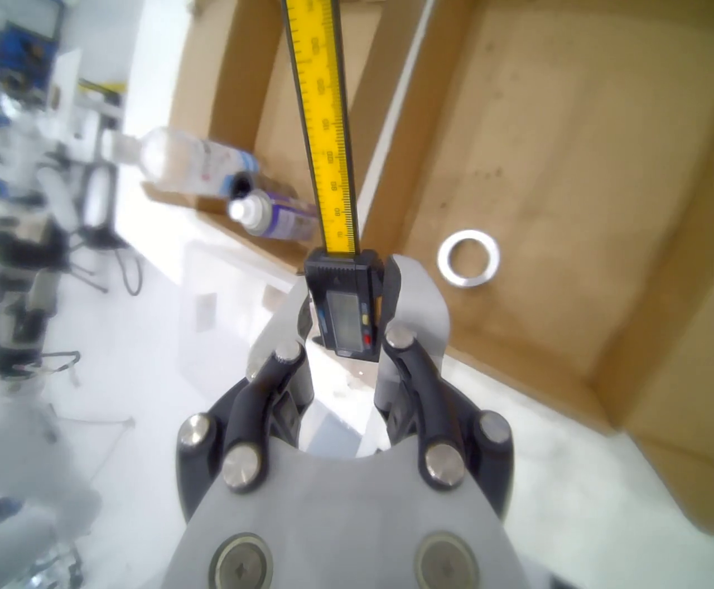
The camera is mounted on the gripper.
Of the yellow-scaled caliper located at (328, 139) and the spot at pixel (336, 378), the more distant from the viewpoint is the spot at pixel (336, 378).
Of the cardboard box located at (558, 167) and the spot at pixel (300, 331), the more remote from the camera is the cardboard box located at (558, 167).
Of the spot at pixel (190, 562) and the spot at pixel (160, 323), nearest the camera position is the spot at pixel (190, 562).
The range from the camera to the spot at pixel (287, 194) is 13.6 inches.
Measured from the camera, the spot at pixel (379, 571) is 1.7 inches away.
The camera depth at the spot at pixel (591, 556) is 8.1 inches.
Straight-line distance, the yellow-scaled caliper located at (328, 139) to the cardboard box located at (558, 167): 8.5 inches.
